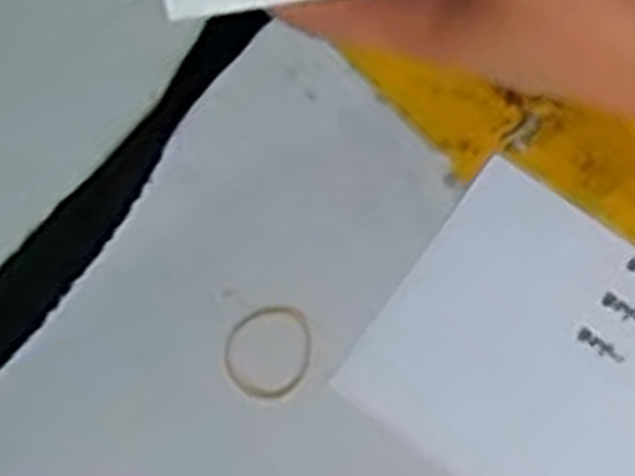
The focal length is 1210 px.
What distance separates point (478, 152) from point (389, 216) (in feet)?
0.161

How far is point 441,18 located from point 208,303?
0.235 meters

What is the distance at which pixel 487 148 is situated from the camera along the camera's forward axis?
0.537m

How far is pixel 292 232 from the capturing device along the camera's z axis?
54.4cm

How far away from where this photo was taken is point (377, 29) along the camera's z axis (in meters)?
0.354

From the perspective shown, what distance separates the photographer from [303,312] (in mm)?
535

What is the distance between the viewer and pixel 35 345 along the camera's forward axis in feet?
1.802

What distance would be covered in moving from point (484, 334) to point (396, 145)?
9.5 cm

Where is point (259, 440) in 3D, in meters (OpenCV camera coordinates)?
(-0.025, 0.087, 0.522)

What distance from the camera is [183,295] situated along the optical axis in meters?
0.542

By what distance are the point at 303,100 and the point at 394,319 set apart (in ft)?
0.358

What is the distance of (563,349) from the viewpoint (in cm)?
51.4

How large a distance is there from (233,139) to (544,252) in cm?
14.9

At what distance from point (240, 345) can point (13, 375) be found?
10.1 centimetres

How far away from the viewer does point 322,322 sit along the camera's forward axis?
53.4 centimetres

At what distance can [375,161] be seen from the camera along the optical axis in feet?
1.790

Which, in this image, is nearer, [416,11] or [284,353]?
[416,11]

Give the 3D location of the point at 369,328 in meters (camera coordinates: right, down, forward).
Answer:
(0.023, 0.040, 0.530)

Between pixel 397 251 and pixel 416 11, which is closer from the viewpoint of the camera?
pixel 416 11

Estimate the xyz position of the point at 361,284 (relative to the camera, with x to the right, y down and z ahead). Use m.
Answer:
(0.020, 0.021, 0.535)

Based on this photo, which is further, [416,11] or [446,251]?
[446,251]
